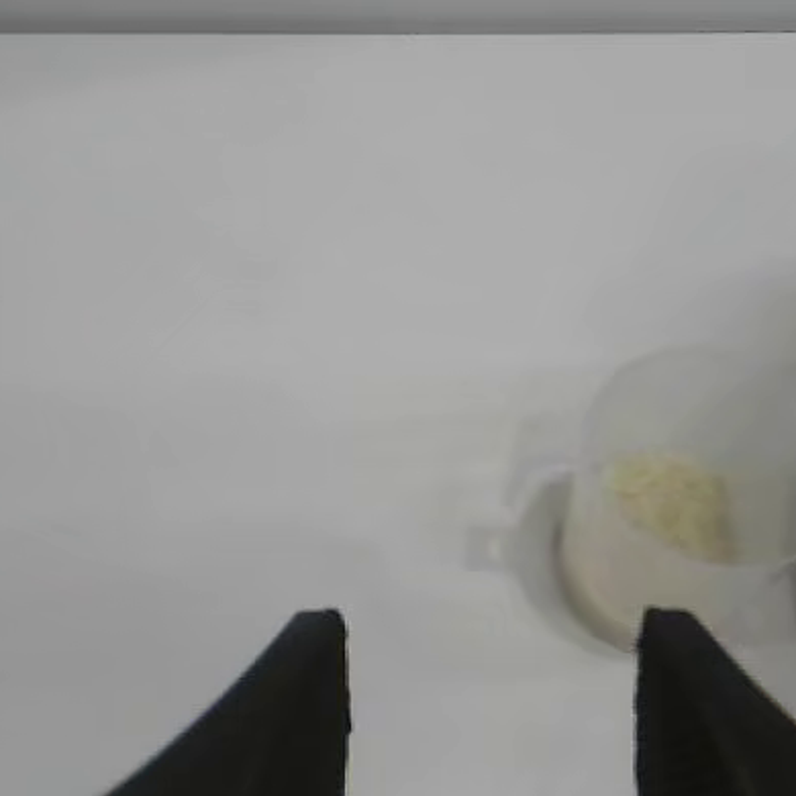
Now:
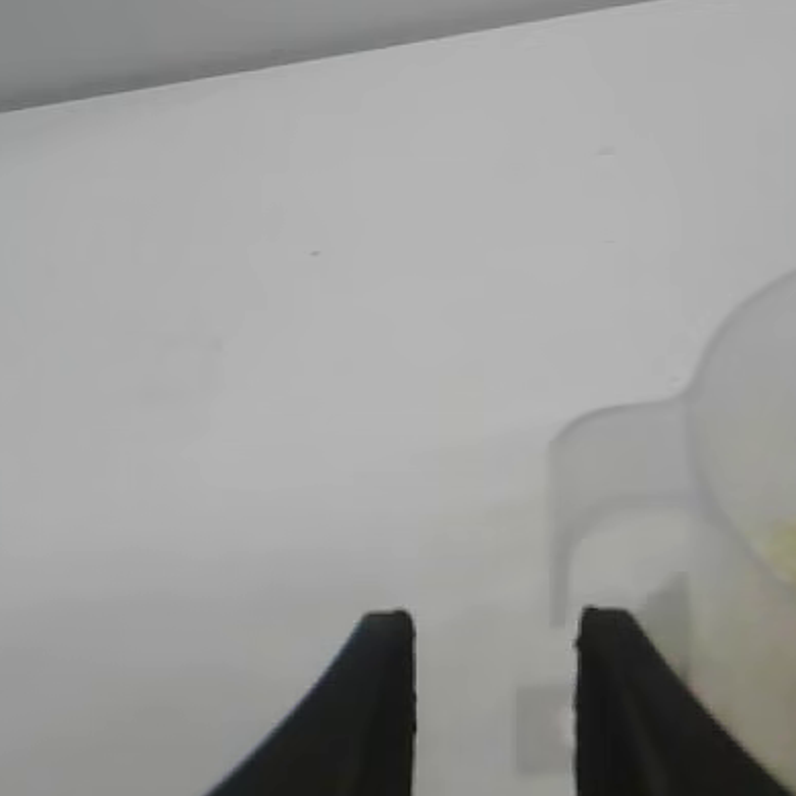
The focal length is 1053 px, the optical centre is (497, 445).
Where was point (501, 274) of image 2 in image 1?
[476, 254]
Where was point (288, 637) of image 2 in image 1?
[340, 480]
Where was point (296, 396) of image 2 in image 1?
[341, 324]
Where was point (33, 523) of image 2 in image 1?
[178, 386]
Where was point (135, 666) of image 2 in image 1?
[251, 484]
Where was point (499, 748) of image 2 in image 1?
[455, 554]
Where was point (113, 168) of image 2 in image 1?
[201, 113]
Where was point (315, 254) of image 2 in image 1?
[352, 216]
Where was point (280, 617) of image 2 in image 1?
[335, 467]
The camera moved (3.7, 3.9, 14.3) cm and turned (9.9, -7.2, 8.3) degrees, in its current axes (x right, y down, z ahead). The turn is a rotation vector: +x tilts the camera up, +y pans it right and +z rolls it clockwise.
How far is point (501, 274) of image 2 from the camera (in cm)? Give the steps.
Match in image 1: (476, 254)
Lens distortion: small
With the camera's turn undone = (476, 254) rotated by (-9.9, 7.2, -8.3) degrees = (594, 433)
Parallax in y = 433 − 274 = 159 px
Pixels from centre = 433 − 445 = -12 px
Depth = (focal length × move down − pixels from centre × move ahead) / parallax = (1053 × 3.9 − (-12) × 14.3) / 159 = (4106.7 − (-171.6)) / 159 = 4278.3 / 159 = 26.9 cm
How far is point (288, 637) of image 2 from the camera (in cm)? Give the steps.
Match in image 1: (340, 480)
Lens distortion: small
With the camera's turn undone = (340, 480) rotated by (-9.9, 7.2, -8.3) degrees = (491, 676)
Parallax in x = 491 − 288 = 203 px
Pixels from centre = 491 − 497 = -6 px
Depth = (focal length × move right − pixels from centre × move ahead) / parallax = (1053 × 3.7 − (-6) × 14.3) / 203 = (3896.1 − (-85.8)) / 203 = 3981.9 / 203 = 19.6 cm
